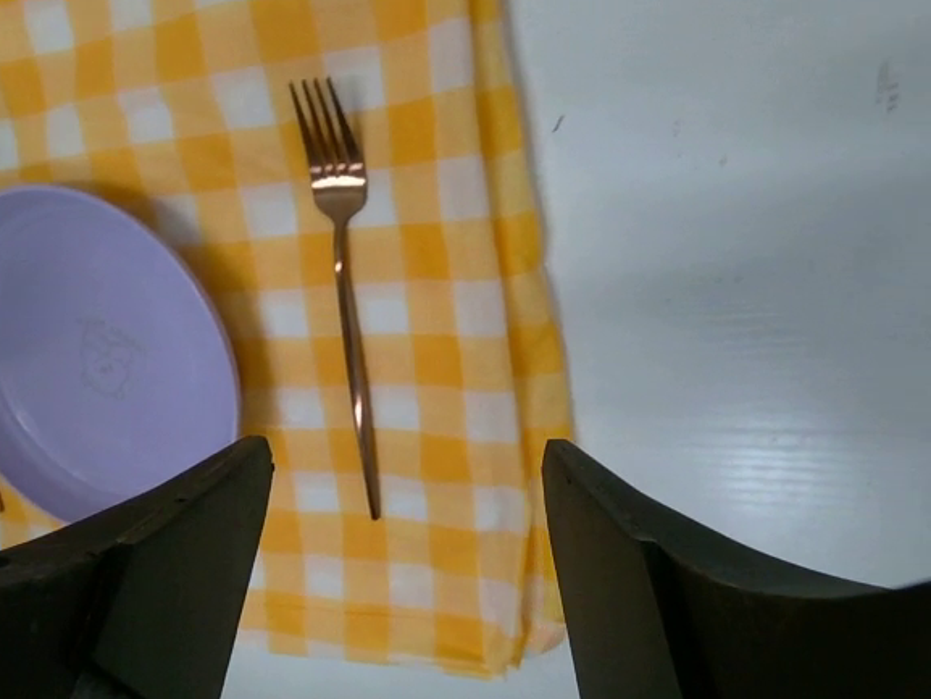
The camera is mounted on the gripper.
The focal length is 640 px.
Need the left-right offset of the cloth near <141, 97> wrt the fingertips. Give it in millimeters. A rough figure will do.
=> 133 mm to the left
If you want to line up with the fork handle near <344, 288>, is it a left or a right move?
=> left
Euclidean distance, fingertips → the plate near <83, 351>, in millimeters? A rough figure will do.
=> 287 mm
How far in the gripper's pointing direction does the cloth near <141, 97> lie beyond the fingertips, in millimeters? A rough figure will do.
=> 211 mm
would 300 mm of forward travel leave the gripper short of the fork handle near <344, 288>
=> no
